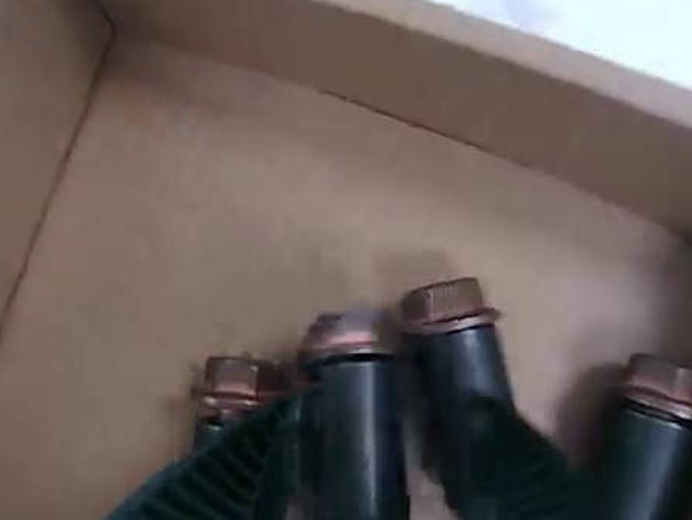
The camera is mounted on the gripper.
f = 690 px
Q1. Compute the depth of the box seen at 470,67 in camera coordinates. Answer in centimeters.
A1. roughly 12.0 cm

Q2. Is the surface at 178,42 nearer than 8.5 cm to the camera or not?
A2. no

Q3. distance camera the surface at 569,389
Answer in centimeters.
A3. roughly 14.4 cm

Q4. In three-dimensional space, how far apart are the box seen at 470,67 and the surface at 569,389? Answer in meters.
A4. roughly 0.069 m

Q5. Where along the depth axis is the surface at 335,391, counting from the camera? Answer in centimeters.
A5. roughly 11.8 cm

